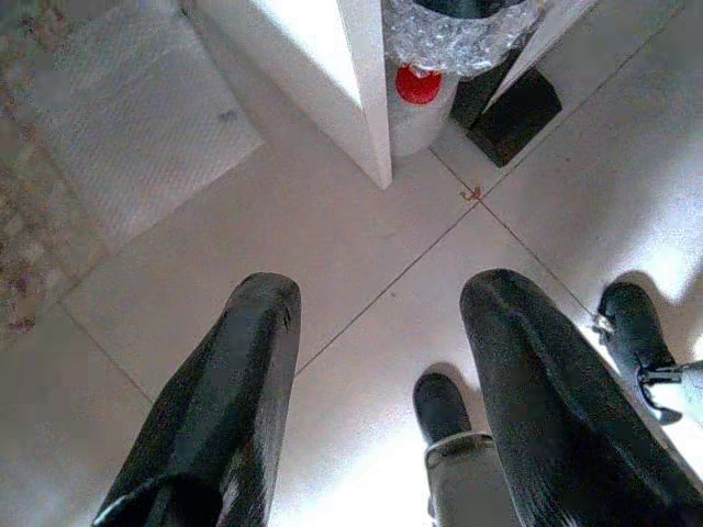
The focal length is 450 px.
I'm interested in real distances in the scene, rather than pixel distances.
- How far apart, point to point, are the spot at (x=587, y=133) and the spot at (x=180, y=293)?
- 63.7cm.
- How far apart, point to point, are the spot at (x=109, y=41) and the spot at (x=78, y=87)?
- 8.3cm.
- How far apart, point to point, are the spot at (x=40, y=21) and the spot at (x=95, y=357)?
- 51.1cm.
